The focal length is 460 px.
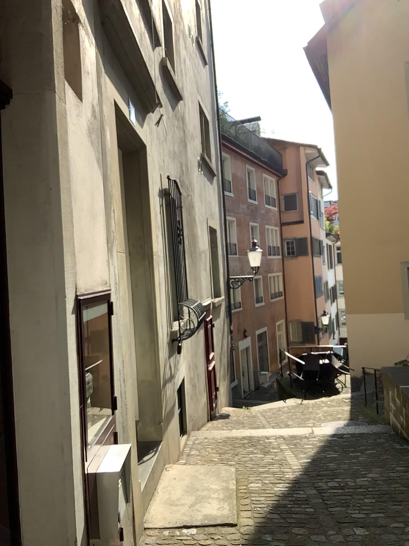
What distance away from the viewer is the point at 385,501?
3.44 meters

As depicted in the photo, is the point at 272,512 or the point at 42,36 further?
the point at 272,512

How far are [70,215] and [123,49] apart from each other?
6.21ft

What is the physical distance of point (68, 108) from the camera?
6.72 ft

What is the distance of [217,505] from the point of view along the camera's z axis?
3348mm

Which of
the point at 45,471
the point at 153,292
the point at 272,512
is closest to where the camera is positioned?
the point at 45,471

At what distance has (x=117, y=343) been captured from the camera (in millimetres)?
2736

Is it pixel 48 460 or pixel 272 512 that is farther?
pixel 272 512

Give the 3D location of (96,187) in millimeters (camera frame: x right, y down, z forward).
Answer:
(-562, -429, 2342)

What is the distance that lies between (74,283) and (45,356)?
321 millimetres

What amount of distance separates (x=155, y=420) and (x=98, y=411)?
182 cm

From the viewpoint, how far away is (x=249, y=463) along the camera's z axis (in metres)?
4.37

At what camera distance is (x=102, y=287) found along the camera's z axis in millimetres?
2387

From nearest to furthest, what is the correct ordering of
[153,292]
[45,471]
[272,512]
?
[45,471]
[272,512]
[153,292]

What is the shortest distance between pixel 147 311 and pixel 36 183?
8.65ft

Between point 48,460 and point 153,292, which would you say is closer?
point 48,460

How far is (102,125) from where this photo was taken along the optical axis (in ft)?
8.33

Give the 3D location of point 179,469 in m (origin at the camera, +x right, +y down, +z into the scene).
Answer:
(-0.24, 1.77, 4.08)

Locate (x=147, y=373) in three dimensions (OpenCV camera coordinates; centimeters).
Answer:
(-54, 94, 422)

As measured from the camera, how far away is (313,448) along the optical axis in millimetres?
4816

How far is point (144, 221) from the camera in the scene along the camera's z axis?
14.6 ft

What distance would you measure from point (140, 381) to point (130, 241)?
131 cm

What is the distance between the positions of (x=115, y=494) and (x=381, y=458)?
3210mm
